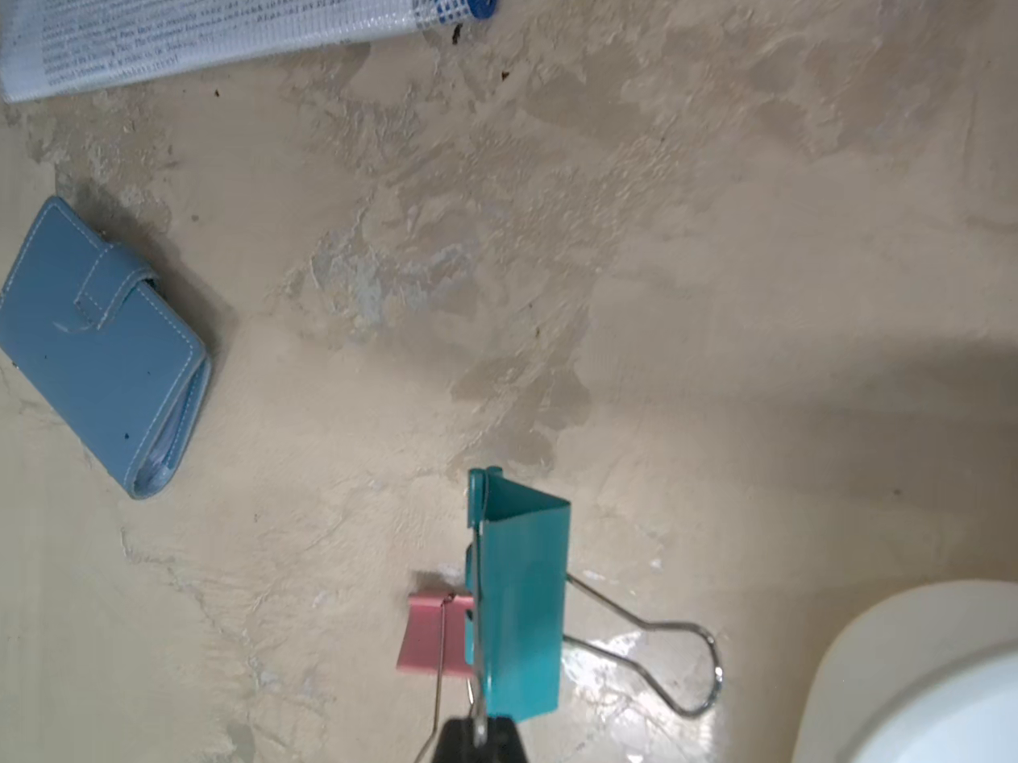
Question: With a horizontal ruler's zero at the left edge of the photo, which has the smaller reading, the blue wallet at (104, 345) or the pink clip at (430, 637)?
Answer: The blue wallet

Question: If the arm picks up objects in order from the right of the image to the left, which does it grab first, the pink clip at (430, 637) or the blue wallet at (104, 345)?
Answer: The pink clip

